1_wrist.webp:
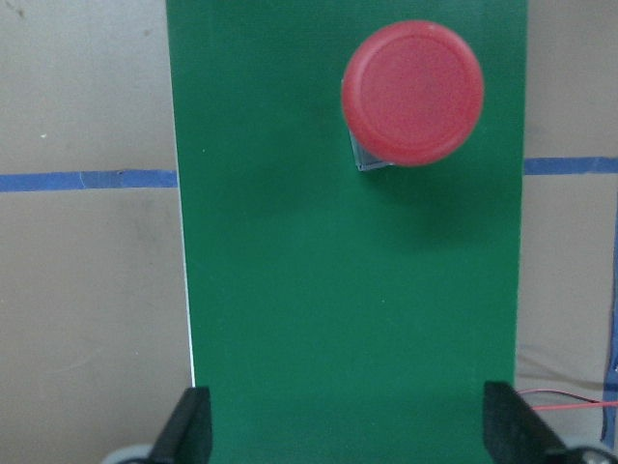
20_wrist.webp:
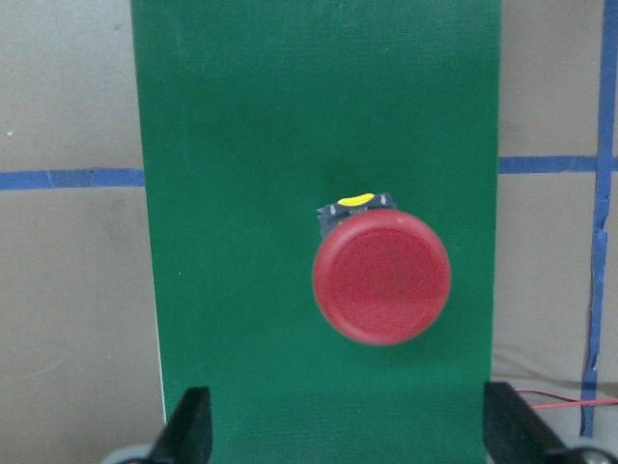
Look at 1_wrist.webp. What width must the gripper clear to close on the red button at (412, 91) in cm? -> 4.1 cm
